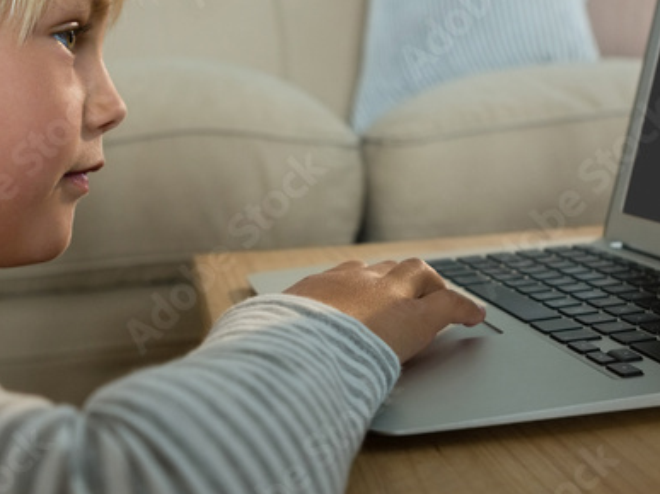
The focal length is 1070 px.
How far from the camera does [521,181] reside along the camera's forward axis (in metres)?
1.43

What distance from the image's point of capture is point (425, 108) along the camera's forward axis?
147 centimetres

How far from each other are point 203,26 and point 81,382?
87 cm

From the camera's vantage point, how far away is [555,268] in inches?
30.0

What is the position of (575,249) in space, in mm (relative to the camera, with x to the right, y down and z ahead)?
(196, 2, 842)

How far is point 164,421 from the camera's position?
0.34m

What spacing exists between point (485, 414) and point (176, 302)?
103 centimetres

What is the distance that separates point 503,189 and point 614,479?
1060mm

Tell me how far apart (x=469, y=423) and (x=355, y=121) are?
61.3 inches

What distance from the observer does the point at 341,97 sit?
6.83 ft

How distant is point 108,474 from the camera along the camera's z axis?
31 centimetres

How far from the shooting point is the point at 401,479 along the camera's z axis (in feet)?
1.36

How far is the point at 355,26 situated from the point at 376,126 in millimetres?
658

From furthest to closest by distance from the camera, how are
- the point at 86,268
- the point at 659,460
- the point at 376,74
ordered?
the point at 376,74 → the point at 86,268 → the point at 659,460

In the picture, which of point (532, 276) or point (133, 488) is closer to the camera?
point (133, 488)

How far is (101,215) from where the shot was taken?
1.39 metres

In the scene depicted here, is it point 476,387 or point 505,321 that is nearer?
point 476,387

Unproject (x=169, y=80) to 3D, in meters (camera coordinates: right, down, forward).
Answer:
(-0.22, -0.23, 1.46)

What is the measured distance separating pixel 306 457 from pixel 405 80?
1574mm

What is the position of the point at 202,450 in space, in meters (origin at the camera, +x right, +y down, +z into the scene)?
(-0.04, 0.06, 0.33)

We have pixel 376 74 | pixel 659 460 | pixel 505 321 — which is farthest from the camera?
pixel 376 74

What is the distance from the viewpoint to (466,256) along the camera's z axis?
0.85 m

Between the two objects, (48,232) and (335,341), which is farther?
(48,232)
